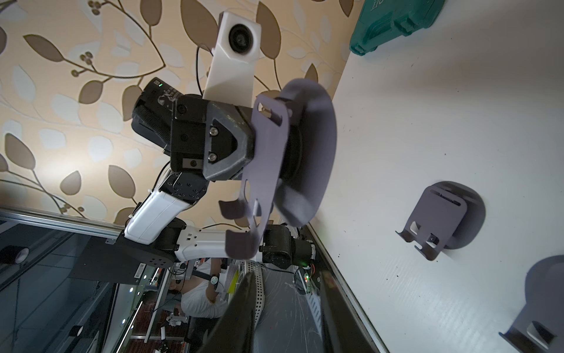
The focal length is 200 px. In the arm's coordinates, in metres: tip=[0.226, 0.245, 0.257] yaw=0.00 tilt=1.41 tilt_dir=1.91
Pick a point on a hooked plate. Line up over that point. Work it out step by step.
Hooked plate: at (268, 158)
Spot straight below the gripper: (542, 323)
Offset right in the picture ≈ 0.022 m (measured in the arm's xy plane; from this camera angle, the point appears left of the landing spot)
Offset up in the picture ≈ 0.051 m
Picture right, in the arm's axes = (cos(yaw), sin(yaw)) = (cos(0.00), sin(0.00)) = (1.000, 0.000)
Picture up, in the arm's axes = (-sin(yaw), cos(yaw)) = (0.000, 1.000)
Move = offset right · picture right + offset up · picture up = 0.022 · (1.000, 0.000) + 0.051 · (0.000, 1.000) = (0.022, 0.051) m
Target = tip + move = (0.226, 0.245) + (0.022, 0.051) = (0.248, 0.296) m
Distance to move = √(0.022² + 0.051²) = 0.056 m
Lined up before the move (within 0.02 m)? 0.056 ≥ 0.02, so no
